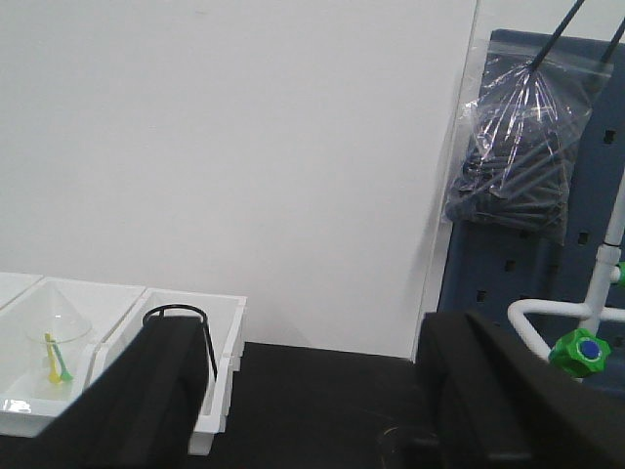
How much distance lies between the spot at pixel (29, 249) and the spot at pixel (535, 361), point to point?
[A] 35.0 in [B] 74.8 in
[A] 35.0 in

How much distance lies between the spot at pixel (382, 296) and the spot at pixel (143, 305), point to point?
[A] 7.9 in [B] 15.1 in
[B] 15.1 in

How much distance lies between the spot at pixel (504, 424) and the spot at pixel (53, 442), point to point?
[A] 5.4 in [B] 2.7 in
[B] 2.7 in

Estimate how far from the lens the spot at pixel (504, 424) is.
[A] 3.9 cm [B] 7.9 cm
[B] 7.9 cm

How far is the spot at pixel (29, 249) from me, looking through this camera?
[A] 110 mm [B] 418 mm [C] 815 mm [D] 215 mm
[C] 815 mm

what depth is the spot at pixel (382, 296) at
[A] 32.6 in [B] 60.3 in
[A] 32.6 in

